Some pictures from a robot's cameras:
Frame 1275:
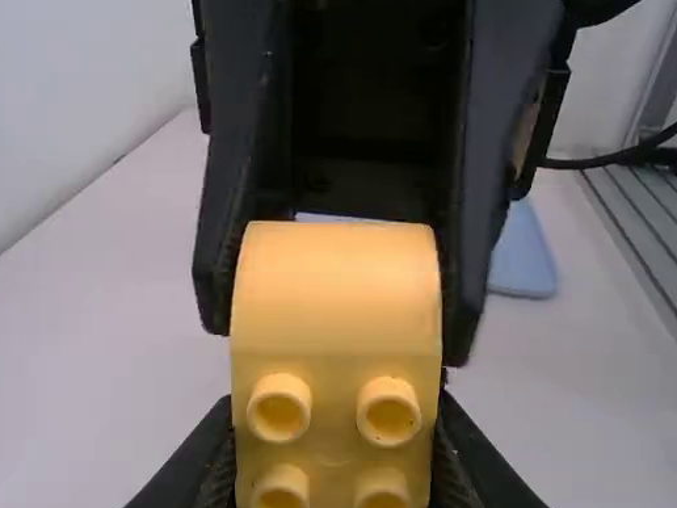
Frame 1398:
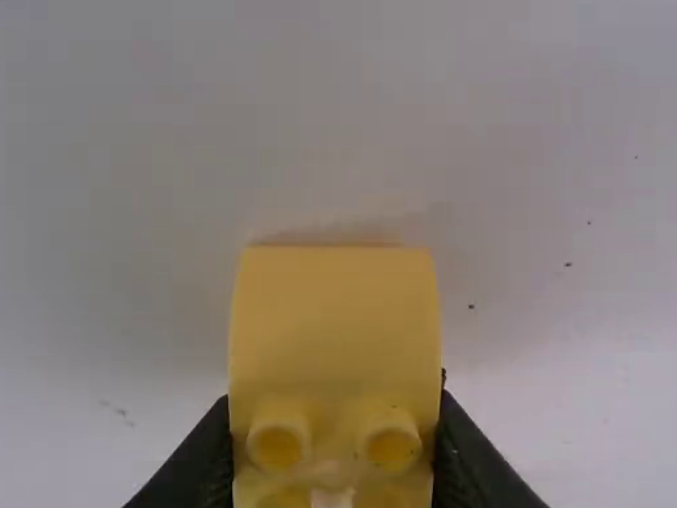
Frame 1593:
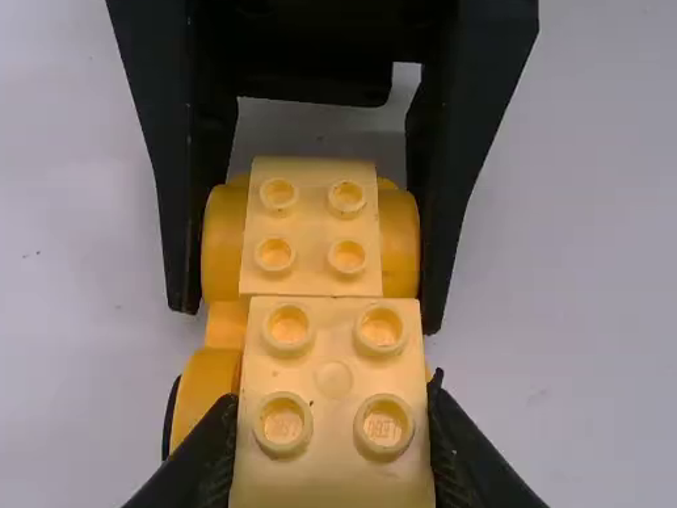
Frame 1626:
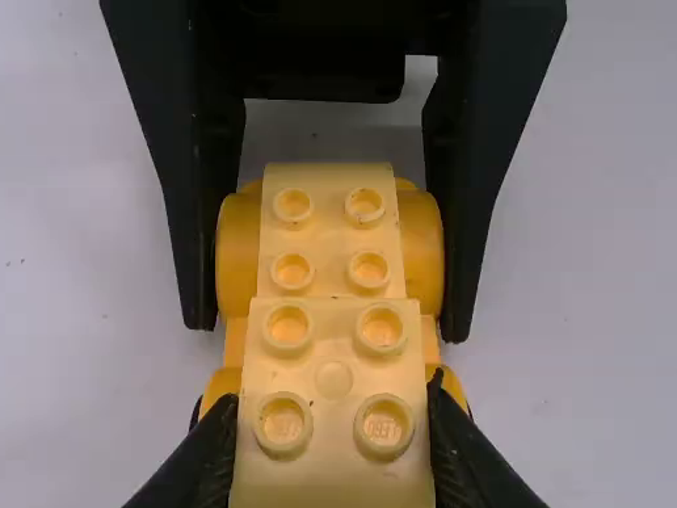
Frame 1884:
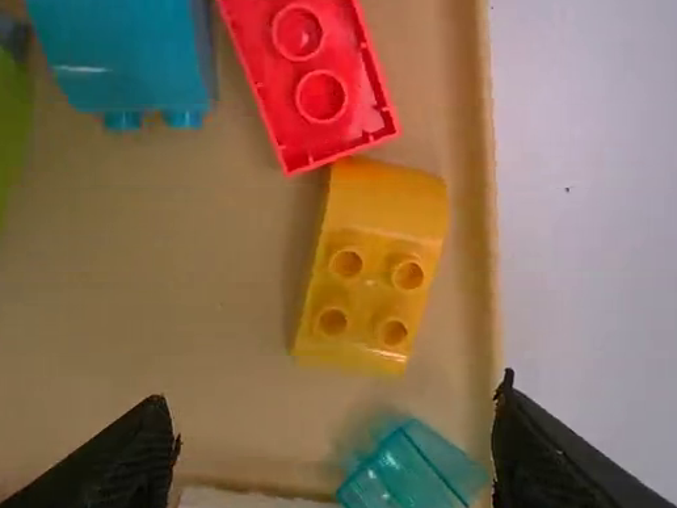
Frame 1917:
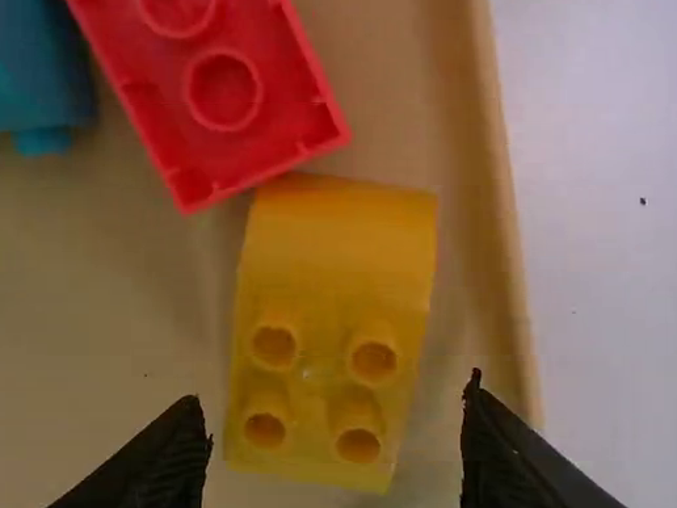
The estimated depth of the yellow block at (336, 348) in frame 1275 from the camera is 7.7 centimetres.
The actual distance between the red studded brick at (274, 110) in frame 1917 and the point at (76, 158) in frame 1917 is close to 4.5 centimetres.
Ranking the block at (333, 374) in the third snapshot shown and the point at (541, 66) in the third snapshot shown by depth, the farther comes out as the point at (541, 66) in the third snapshot shown.
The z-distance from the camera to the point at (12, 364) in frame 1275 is 39.9 centimetres.
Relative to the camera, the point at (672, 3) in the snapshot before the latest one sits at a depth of 13.8 centimetres.
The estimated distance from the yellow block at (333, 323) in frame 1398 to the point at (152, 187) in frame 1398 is 3.6 centimetres.
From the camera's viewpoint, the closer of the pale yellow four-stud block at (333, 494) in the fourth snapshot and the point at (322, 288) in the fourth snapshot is the pale yellow four-stud block at (333, 494) in the fourth snapshot.
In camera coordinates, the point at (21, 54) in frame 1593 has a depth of 20.4 centimetres.
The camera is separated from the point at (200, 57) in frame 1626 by 11.1 centimetres.
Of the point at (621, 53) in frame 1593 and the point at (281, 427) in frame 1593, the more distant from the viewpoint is the point at (621, 53) in frame 1593.
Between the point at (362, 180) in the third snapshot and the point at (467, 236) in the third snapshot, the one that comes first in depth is the point at (362, 180) in the third snapshot.
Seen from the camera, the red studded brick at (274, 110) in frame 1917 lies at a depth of 8.2 centimetres.
